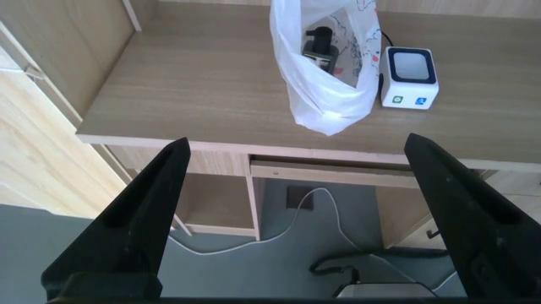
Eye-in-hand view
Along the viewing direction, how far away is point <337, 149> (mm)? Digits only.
473
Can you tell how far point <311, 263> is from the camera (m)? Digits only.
1.001
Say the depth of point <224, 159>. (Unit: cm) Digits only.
54.3
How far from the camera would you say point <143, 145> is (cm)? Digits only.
49.6
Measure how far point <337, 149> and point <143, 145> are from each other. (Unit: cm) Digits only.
33.7
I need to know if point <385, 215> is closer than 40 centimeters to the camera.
nope
